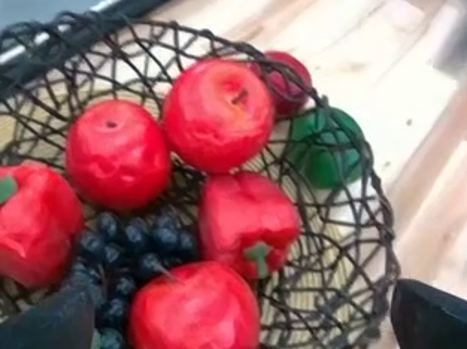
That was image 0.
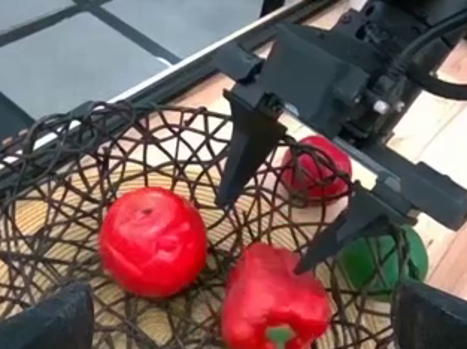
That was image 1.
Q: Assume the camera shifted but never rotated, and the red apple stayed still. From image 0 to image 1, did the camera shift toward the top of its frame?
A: yes
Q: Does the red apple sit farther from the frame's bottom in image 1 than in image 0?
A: no
